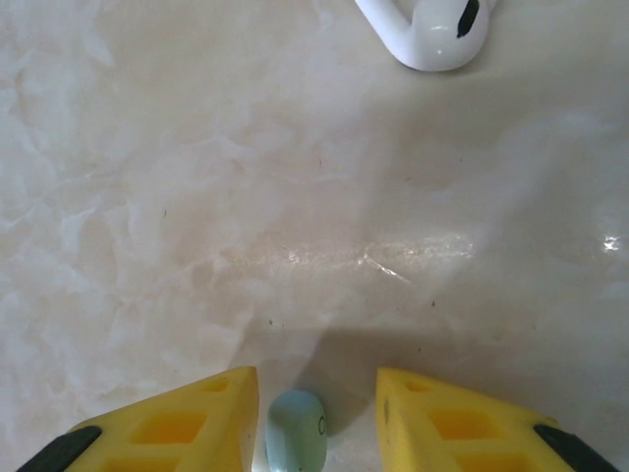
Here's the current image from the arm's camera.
Question: If the white earbud near <444, 36> and the pale blue-green earbud near <296, 418> got mixed up and traded places, where would the white earbud near <444, 36> sit relative to the pale blue-green earbud near <296, 418> afterward, right or left?
Answer: left

Question: In image pixels, stepping by dx = x of the white earbud near <444, 36> minus x of the pale blue-green earbud near <296, 418> moves you which way, right or left?
Answer: right

